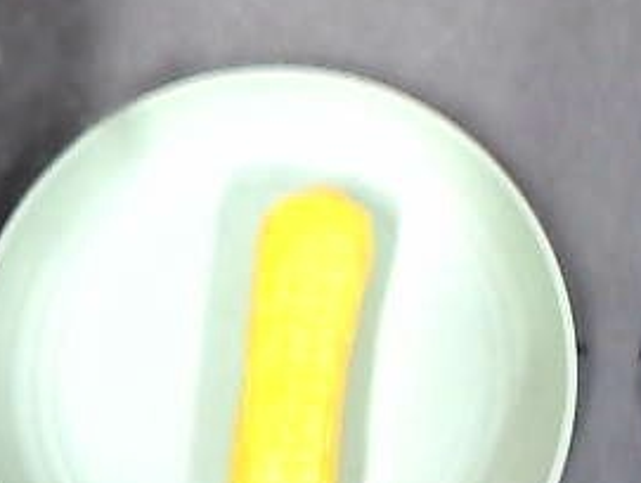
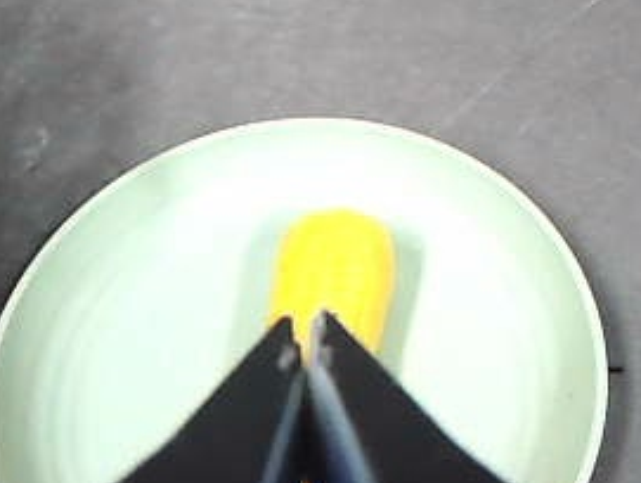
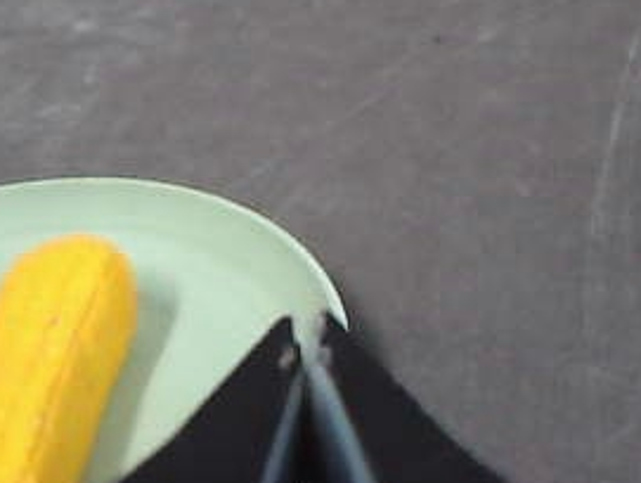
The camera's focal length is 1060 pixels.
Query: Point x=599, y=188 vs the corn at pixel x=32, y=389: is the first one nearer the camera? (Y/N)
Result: N
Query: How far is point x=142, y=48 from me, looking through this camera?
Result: 21.0 inches
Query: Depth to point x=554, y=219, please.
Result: 15.6 inches
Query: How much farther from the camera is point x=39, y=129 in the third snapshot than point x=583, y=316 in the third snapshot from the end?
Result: 3.6 inches
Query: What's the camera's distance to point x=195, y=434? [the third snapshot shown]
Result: 3.9 inches
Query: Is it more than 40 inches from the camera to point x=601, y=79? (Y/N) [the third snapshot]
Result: N
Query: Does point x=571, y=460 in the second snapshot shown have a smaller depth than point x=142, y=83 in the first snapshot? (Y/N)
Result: Y
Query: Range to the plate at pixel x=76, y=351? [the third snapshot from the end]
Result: 14.9 inches
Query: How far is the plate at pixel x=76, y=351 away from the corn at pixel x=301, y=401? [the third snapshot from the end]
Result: 3.6 inches
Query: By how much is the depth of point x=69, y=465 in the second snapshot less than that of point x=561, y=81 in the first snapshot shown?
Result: 2.1 inches
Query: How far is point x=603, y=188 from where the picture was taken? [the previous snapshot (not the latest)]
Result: 16.0 inches
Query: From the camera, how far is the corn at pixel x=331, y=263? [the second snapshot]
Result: 13.8 inches
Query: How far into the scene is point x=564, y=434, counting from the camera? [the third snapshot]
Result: 12.4 inches
